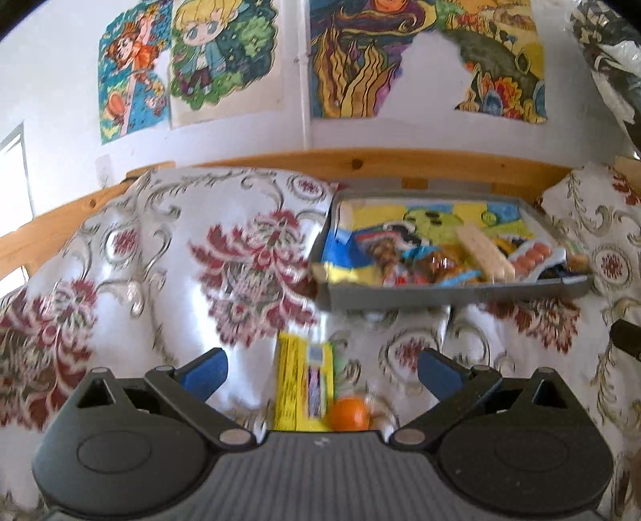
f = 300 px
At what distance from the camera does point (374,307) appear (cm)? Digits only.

31.7

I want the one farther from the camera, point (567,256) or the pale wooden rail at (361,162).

pale wooden rail at (361,162)

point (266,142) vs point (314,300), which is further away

point (266,142)

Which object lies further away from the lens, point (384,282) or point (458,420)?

point (384,282)

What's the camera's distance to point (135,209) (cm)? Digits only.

34.1

